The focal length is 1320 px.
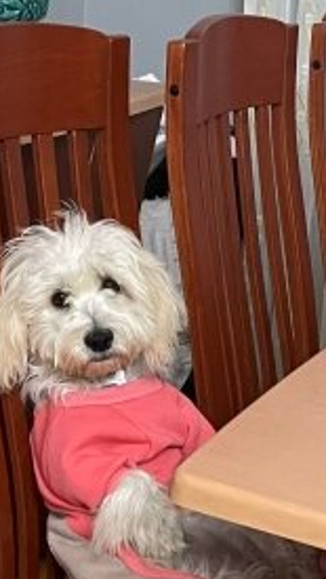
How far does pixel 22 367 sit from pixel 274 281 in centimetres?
48

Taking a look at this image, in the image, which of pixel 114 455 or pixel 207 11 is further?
pixel 207 11

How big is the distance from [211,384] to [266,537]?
8.7 inches

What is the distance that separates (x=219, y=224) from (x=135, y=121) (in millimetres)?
770

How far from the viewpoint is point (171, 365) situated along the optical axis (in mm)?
1556

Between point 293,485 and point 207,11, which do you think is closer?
point 293,485

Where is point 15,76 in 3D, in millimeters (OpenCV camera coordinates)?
(-146, -210, 1332)

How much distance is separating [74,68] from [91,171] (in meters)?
0.16

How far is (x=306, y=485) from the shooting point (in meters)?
0.97

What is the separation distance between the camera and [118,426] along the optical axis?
141 cm

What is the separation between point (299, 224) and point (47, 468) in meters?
0.56

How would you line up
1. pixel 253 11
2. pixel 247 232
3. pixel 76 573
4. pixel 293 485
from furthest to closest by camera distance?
1. pixel 253 11
2. pixel 247 232
3. pixel 76 573
4. pixel 293 485

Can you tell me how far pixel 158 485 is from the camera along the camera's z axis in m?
1.38

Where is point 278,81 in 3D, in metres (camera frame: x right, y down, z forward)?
(0.15, -0.27, 1.73)

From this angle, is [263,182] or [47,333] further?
[263,182]

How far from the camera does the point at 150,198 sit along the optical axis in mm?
2595

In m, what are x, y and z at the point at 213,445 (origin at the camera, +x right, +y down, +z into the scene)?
(0.04, 0.12, 1.04)

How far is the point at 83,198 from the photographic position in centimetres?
149

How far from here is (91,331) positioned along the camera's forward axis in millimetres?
1397

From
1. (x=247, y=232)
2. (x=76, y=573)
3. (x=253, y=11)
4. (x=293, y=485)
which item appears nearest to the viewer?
(x=293, y=485)

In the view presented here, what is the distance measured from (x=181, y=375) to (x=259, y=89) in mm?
688

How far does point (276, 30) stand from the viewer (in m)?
1.70

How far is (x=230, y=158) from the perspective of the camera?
1.64 meters
